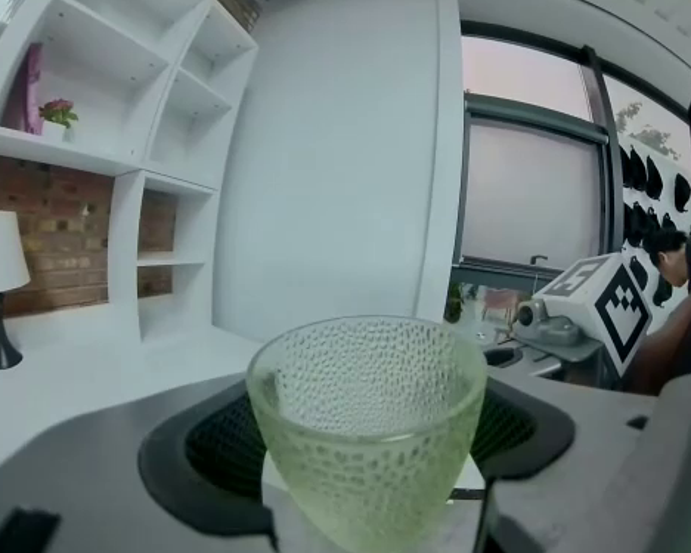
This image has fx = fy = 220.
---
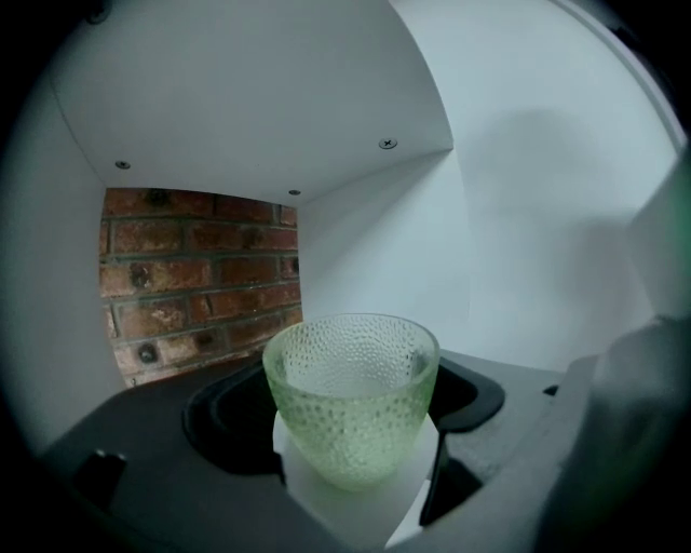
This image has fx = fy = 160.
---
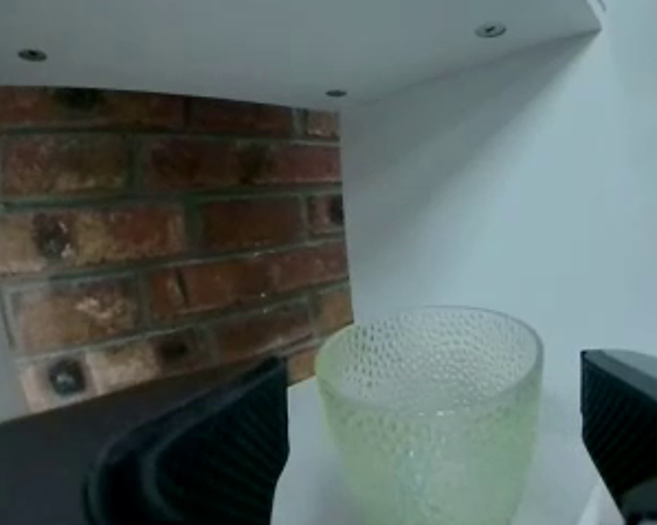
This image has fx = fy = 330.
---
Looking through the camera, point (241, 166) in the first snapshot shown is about 87.2 centimetres away.
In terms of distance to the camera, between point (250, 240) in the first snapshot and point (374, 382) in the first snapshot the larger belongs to point (250, 240) in the first snapshot.
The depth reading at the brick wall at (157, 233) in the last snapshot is 30.4 centimetres.
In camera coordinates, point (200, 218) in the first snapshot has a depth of 73.1 centimetres.
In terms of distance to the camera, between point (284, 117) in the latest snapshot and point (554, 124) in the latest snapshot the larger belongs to point (284, 117) in the latest snapshot.
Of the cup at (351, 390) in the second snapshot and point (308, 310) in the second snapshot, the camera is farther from point (308, 310) in the second snapshot.
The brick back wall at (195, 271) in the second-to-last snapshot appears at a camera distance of 20.2 centimetres.
